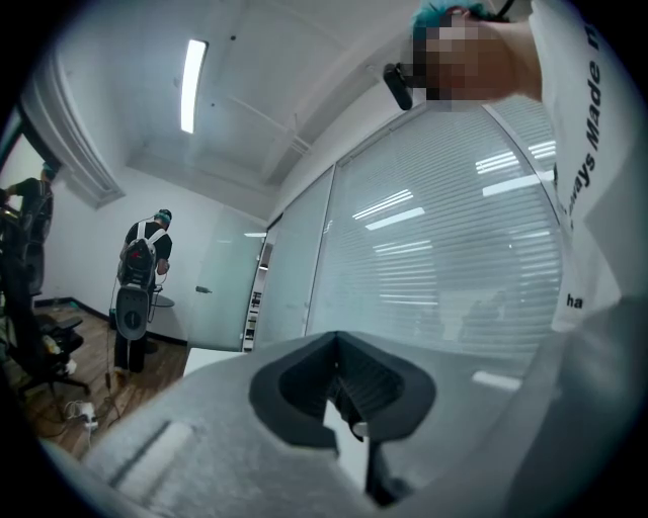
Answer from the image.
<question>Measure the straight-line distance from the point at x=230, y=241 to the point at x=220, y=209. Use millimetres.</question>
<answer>600 millimetres</answer>
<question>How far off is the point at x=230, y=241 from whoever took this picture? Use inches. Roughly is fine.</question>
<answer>85 inches</answer>
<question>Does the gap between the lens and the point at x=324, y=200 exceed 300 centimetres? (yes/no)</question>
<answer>no</answer>
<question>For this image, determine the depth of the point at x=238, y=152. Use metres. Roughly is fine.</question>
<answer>2.23 metres</answer>
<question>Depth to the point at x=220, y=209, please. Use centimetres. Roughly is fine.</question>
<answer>218 centimetres</answer>
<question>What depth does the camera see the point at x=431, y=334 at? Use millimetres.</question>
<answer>429 millimetres</answer>
